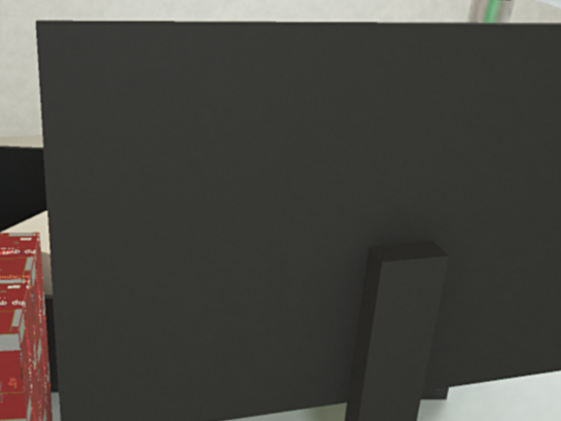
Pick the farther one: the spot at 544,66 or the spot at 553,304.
The spot at 553,304.

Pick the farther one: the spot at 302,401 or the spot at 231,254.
The spot at 302,401.

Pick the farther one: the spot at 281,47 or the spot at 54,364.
The spot at 54,364.

